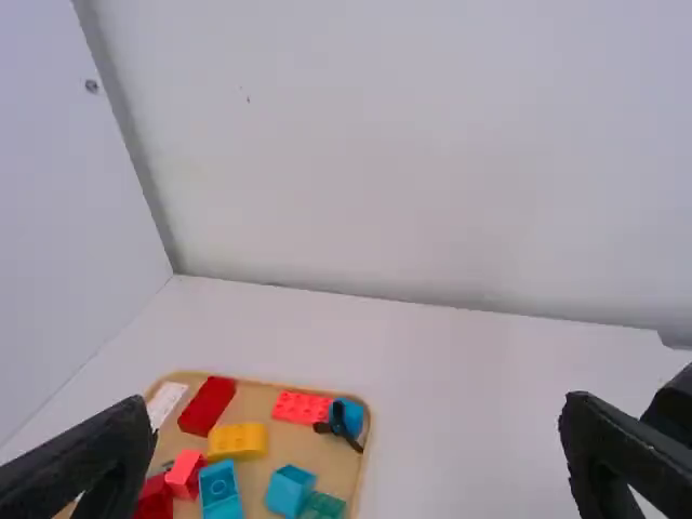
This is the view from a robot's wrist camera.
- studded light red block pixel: (x=302, y=408)
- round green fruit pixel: not found
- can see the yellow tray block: YES
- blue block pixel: (x=289, y=491)
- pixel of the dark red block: (x=208, y=406)
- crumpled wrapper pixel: no crumpled wrapper visible
